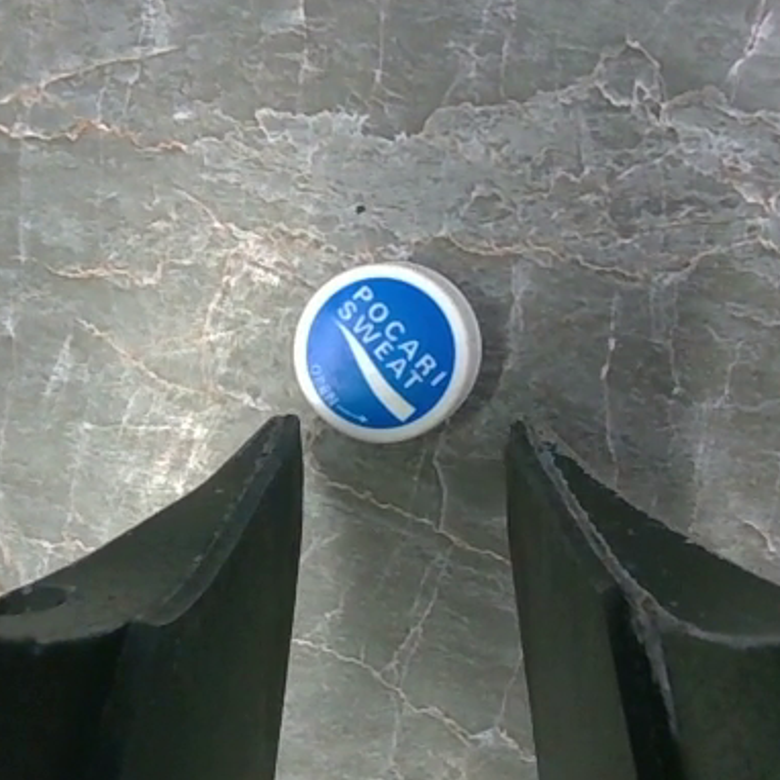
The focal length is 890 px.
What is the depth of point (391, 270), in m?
0.147
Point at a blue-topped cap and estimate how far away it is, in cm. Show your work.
Position in the image: (384, 342)
Opposite edges: (295, 353), (480, 353)
Apparent size = 480 - 295 = 185 px
Physical size: about 3.0 cm
Distance from the camera = focal length * physical size / apparent size = 890 * 3.0 / 185 = 14.4 cm
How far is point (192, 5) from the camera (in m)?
0.160
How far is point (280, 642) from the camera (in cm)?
11.7
